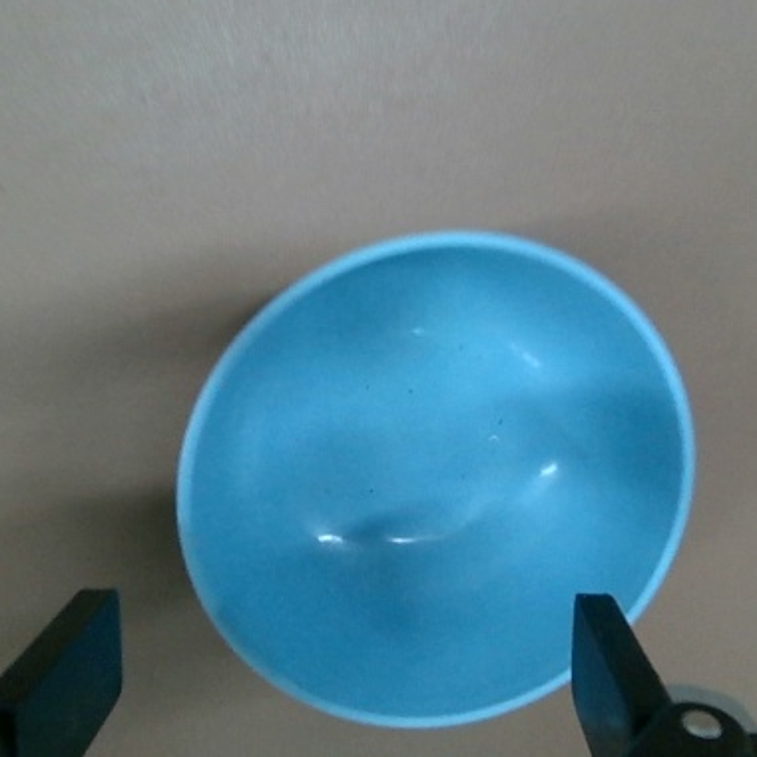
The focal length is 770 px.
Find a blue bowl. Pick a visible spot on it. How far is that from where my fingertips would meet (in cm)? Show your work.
Where the fingertips would meet: at (350, 611), depth ~ 16.4 cm
Blue bowl: at (437, 475), depth ~ 25.1 cm
Ahead = object depth - fingertip depth = 25.1 - 16.4 = 8.7 cm
Right of the fingertips ~ 2.3 cm
Down from the fingertips ~ -1.2 cm
Distance = sqrt(ahead**2 + right**2 + down**2) = sqrt(8.7**2 + 2.3**2 + (-1.2)**2) = 9.1 cm
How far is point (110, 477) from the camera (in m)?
0.238
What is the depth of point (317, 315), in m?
0.223
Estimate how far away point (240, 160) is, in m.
0.224
